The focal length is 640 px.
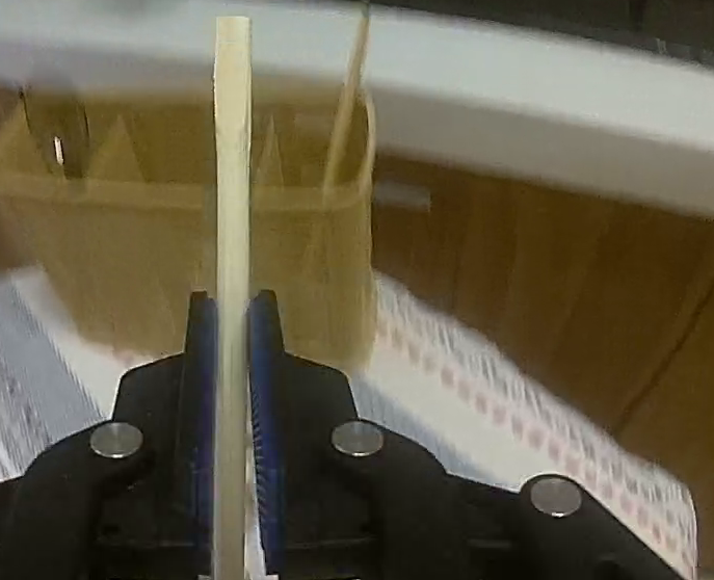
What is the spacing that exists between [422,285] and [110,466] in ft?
1.49

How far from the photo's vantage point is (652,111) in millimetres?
351

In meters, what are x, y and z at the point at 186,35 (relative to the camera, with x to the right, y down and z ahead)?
(-0.116, -0.175, 0.404)

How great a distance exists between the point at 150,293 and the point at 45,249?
6.2 cm

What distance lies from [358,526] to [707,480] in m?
0.73

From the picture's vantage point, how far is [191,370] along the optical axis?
9.9 cm

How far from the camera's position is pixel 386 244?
49.6 centimetres

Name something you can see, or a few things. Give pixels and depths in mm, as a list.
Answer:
- slotted utensil basket [179,202]: 264 mm
- striped cloth [444,401]: 357 mm
- chopstick [233,151]: 125 mm

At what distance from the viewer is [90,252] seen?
0.997 feet

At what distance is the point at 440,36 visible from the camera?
0.40 metres

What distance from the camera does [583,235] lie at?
0.44 meters

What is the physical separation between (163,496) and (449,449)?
0.28 meters

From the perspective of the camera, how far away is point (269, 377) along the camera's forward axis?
0.328 feet

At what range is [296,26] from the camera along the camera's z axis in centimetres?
40.8

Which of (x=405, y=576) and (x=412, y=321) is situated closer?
(x=405, y=576)

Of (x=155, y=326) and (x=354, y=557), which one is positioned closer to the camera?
(x=354, y=557)

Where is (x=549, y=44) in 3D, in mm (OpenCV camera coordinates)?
(135, -157, 395)

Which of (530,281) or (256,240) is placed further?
(530,281)
